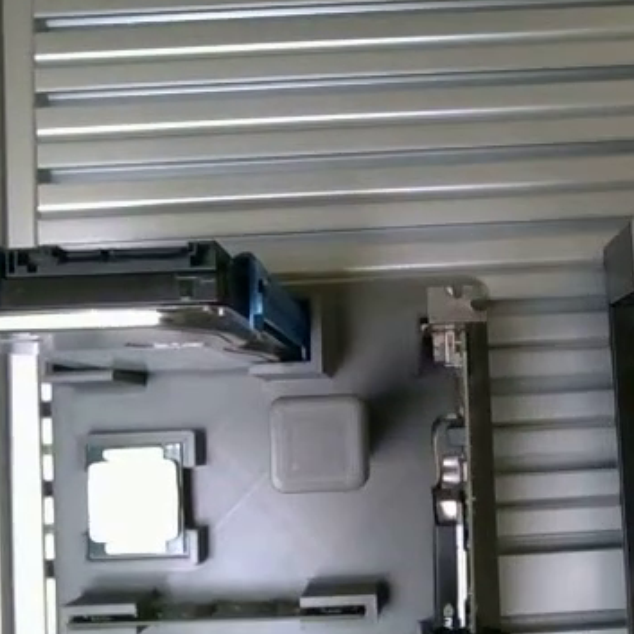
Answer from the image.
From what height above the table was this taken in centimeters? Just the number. 35.8
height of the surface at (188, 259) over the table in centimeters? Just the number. 15.7
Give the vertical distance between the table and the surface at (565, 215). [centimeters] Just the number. 0.0
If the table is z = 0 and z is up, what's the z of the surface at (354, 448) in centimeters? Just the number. 14.8
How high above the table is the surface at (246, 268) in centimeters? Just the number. 13.6
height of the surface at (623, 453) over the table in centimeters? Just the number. 1.7
